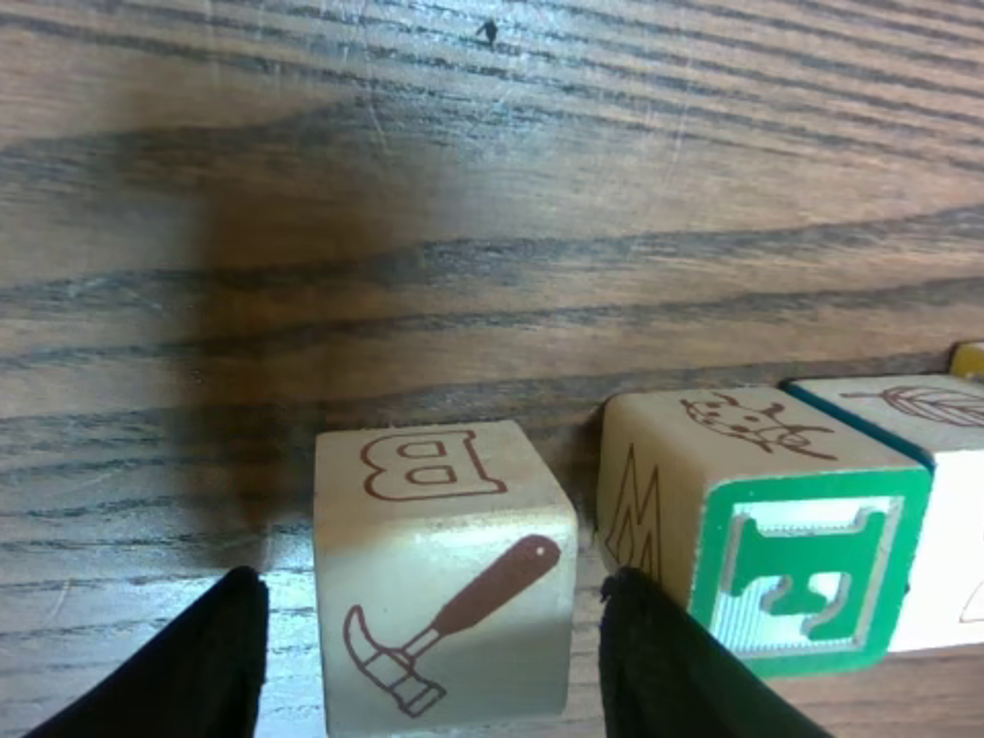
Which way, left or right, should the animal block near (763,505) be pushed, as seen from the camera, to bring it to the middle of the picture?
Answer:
Left
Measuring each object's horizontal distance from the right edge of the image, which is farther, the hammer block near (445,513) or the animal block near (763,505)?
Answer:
The hammer block
